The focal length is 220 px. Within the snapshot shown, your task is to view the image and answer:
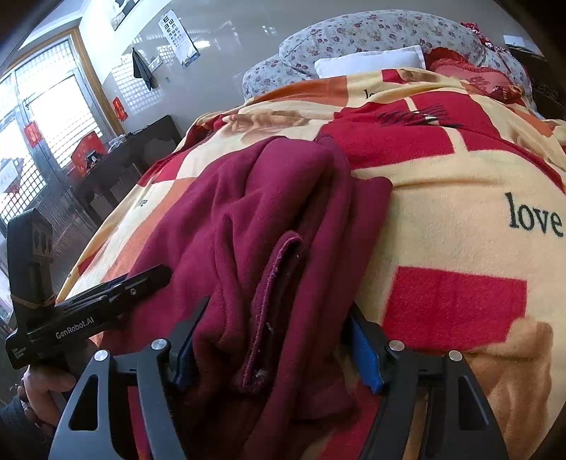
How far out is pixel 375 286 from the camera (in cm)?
10.7

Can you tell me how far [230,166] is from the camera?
16.6cm

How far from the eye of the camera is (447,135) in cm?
11.8

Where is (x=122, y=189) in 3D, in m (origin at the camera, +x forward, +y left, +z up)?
(1.273, 1.166, 0.408)

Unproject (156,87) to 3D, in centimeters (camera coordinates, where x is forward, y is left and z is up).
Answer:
(121.9, 100.3, 128.3)

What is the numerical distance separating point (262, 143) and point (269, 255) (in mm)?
117

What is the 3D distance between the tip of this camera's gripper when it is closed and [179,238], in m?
0.096

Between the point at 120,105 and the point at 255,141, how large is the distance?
236.9cm

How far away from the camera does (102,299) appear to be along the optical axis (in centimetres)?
9.4

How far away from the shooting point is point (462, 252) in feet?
0.293

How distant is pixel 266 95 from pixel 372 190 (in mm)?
450

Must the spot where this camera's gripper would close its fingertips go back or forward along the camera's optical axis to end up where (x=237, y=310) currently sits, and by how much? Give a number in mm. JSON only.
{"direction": "back", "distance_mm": 48}

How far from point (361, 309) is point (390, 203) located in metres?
0.074

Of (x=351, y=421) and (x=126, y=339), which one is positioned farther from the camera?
(x=126, y=339)

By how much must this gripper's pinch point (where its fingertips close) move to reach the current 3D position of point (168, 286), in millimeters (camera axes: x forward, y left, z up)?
(20, 86, 4)

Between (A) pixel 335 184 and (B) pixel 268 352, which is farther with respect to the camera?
(A) pixel 335 184

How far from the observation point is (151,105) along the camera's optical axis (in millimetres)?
1374

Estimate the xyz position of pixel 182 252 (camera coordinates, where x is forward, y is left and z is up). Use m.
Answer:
(0.157, 0.075, -0.007)

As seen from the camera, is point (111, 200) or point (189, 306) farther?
point (111, 200)

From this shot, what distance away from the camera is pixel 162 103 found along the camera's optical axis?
4.392 ft

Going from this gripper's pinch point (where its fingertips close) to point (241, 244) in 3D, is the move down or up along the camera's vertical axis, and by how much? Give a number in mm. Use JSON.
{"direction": "up", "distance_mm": 36}

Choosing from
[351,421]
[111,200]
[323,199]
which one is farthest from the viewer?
[111,200]

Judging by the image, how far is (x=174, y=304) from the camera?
0.131 meters

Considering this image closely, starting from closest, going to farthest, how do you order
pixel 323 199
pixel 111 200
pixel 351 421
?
1. pixel 351 421
2. pixel 323 199
3. pixel 111 200

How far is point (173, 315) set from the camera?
128 millimetres

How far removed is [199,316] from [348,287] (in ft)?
0.223
